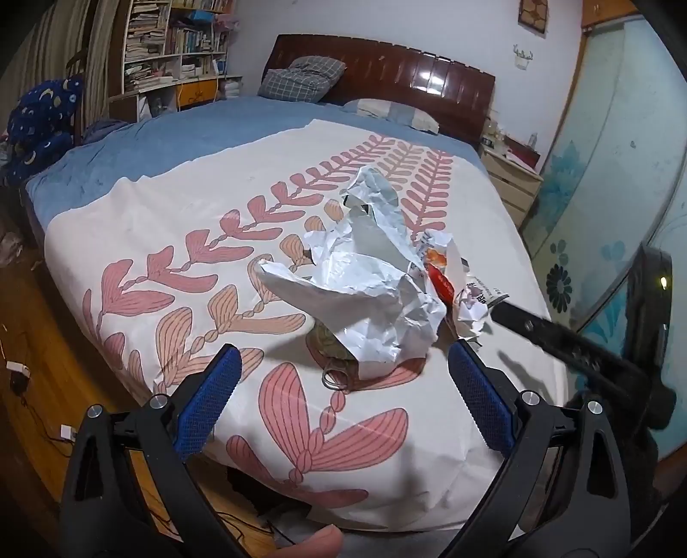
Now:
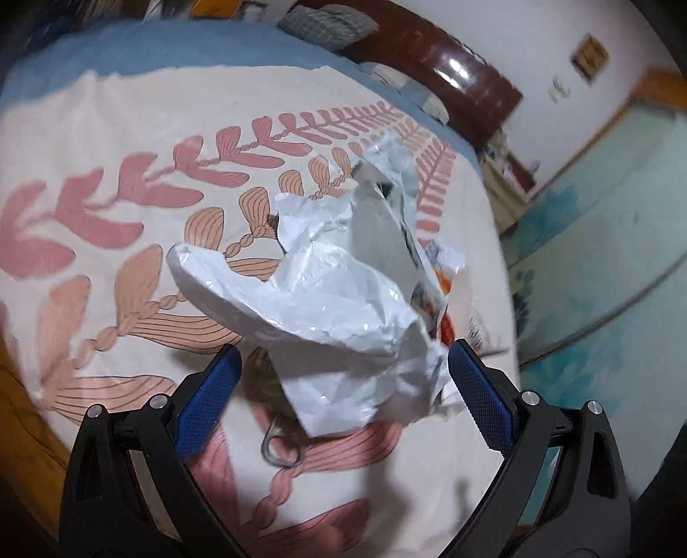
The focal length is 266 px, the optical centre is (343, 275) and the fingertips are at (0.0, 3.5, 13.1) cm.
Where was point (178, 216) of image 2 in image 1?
[240, 264]
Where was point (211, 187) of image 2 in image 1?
[257, 242]
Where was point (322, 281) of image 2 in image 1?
[344, 272]
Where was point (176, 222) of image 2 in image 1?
[240, 269]
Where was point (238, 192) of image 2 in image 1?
[278, 241]
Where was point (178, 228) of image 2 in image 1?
[242, 272]
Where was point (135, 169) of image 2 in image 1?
[197, 242]
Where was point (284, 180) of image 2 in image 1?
[309, 224]
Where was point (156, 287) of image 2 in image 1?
[238, 307]
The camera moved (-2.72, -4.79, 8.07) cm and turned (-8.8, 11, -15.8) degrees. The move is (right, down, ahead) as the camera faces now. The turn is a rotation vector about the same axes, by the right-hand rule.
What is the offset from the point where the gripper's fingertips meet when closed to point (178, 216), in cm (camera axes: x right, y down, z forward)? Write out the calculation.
Same point in image 1: (240, 264)
Lens distortion: too large to triangulate
Estimated depth ≈ 18.2 cm
Right of the camera ≈ -13.4 cm
Down from the camera ≈ -4.8 cm
Offset = (right, down, depth) − fingertips = (-13.4, -4.8, 18.2) − (0.0, 3.5, 13.1) = (-13.4, -8.3, 5.1) cm
Would the fingertips close on that exact spot? no
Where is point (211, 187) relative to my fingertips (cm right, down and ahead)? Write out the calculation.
Same point in image 1: (257, 242)
Lens distortion: too large to triangulate
Estimated depth ≈ 22.2 cm
Right of the camera ≈ -12.7 cm
Down from the camera ≈ -8.5 cm
Offset = (right, down, depth) − fingertips = (-12.7, -8.5, 22.2) − (0.0, 3.5, 13.1) = (-12.7, -12.0, 9.1) cm
Would the fingertips close on that exact spot? no
